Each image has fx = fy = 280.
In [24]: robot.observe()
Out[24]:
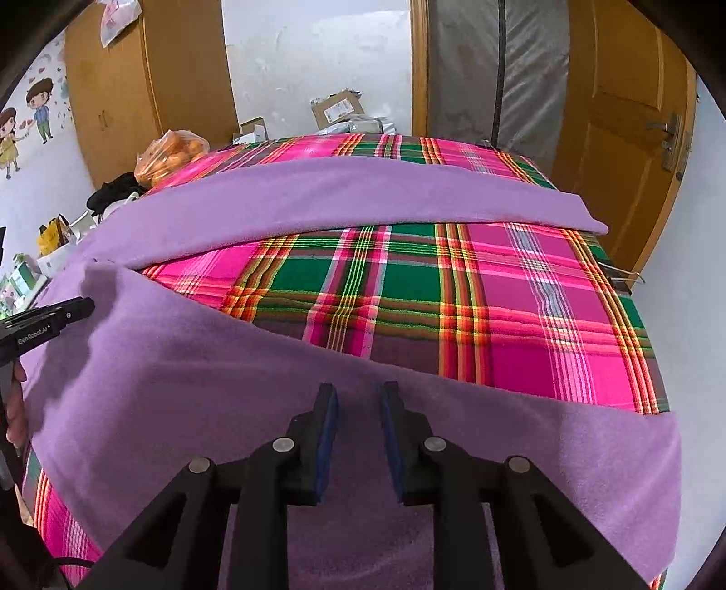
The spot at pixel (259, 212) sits 249 millimeters from the camera.
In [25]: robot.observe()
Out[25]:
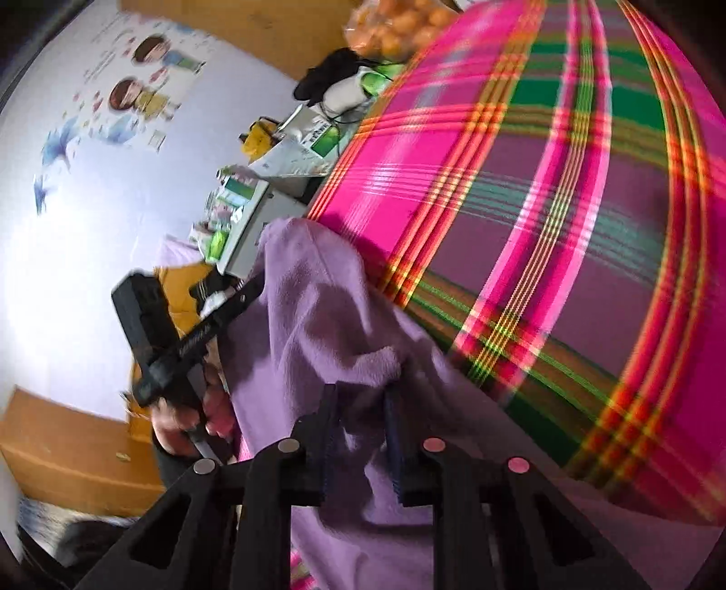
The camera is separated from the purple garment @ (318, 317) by 144 millimeters.
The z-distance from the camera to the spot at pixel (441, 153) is 154 millimeters.
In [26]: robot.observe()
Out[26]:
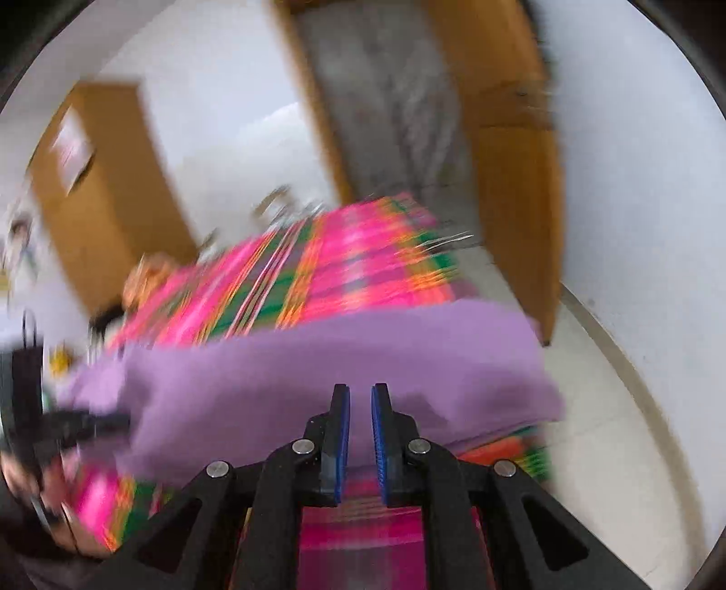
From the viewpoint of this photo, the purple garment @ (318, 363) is 197 millimeters away.
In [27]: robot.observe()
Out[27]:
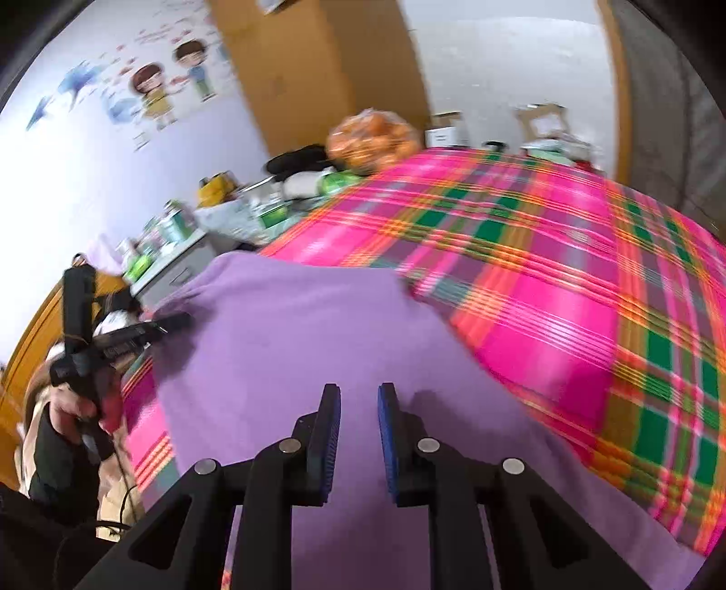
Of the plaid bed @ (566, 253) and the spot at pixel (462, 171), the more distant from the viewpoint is the spot at pixel (462, 171).
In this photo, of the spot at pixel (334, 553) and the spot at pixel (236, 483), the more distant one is the spot at pixel (334, 553).
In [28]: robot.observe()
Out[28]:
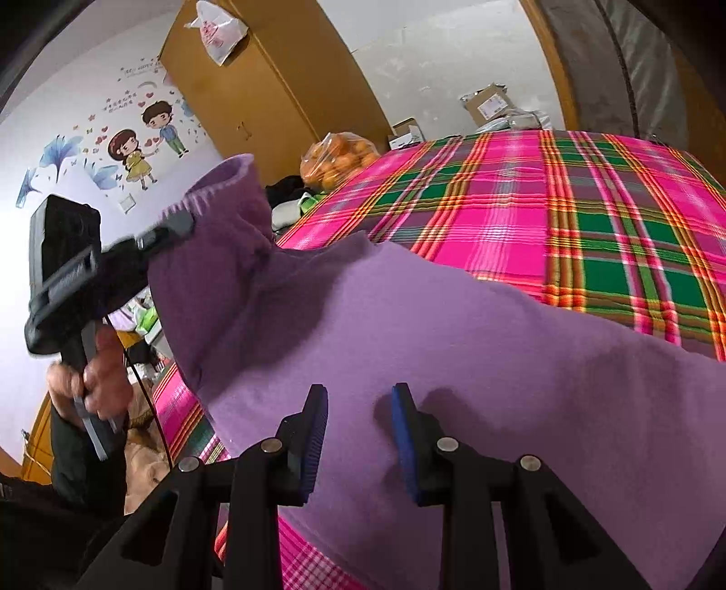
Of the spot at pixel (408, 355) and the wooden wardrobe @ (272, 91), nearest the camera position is the spot at pixel (408, 355).
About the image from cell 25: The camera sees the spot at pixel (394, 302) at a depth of 150 millimeters.
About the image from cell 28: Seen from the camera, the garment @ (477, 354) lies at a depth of 140 millimeters.
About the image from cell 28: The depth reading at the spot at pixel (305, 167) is 870 millimeters.
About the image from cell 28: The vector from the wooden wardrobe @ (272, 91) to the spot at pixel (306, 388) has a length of 1270 millimeters.
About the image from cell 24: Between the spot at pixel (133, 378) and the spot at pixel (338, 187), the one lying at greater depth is the spot at pixel (338, 187).
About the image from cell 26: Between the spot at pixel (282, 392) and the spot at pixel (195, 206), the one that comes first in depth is the spot at pixel (282, 392).
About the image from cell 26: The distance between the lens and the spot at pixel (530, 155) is 674 millimeters.
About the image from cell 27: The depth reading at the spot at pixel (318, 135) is 1064 millimeters.
